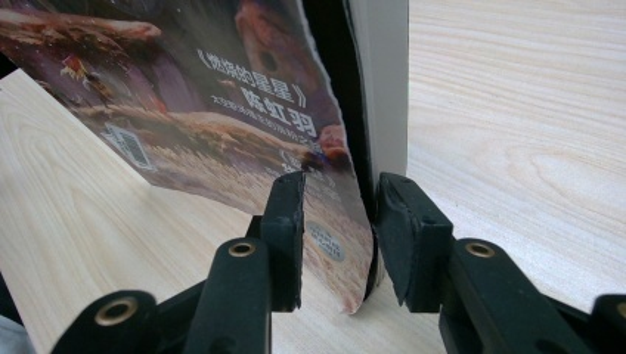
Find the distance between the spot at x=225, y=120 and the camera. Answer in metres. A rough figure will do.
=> 0.11 m
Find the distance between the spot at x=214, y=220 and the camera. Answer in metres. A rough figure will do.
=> 0.21 m
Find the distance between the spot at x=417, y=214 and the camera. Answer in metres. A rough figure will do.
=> 0.07 m
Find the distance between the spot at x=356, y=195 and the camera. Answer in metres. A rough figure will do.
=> 0.09 m
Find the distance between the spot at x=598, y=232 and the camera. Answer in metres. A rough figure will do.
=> 0.15 m
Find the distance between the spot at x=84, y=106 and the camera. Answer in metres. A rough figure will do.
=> 0.18 m
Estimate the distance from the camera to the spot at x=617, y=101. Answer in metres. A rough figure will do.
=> 0.19 m
